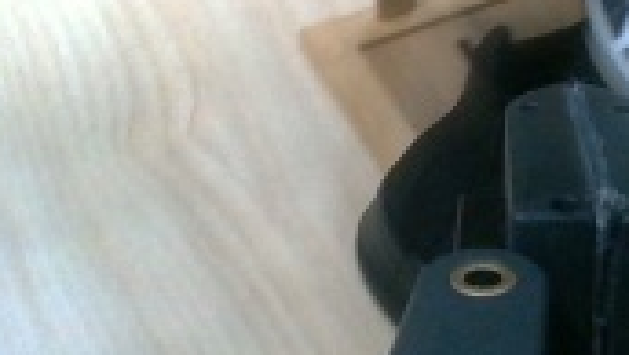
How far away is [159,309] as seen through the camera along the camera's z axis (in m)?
0.31

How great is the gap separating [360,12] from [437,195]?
16.1cm

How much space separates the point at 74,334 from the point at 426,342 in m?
0.26

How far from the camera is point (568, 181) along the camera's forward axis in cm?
8.5

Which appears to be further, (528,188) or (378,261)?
(378,261)

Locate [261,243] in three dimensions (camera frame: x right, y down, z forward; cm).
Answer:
(-1.9, 2.5, 32.5)

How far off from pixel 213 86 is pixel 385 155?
0.09m

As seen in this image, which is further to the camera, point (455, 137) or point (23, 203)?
point (23, 203)

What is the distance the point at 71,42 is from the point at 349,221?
0.16 meters

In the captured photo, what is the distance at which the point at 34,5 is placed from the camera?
400mm

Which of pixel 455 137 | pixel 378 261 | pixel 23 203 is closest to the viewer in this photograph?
pixel 455 137

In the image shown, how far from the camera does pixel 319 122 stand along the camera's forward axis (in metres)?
0.36

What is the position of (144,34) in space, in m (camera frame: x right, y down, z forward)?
(-0.075, -0.066, 0.387)

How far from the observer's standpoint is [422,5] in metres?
0.38

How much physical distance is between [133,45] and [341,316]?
16.4 cm

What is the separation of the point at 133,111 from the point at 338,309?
0.13m

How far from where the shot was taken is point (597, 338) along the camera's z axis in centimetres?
8.1

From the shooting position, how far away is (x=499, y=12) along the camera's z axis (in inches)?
14.85

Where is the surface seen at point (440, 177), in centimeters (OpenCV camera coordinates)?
(3.8, 0.0, 23.7)

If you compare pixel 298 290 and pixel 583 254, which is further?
pixel 298 290

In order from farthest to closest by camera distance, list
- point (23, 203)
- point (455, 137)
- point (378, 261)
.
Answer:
1. point (23, 203)
2. point (378, 261)
3. point (455, 137)

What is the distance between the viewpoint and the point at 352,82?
354 millimetres

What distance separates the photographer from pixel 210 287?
31.6 centimetres
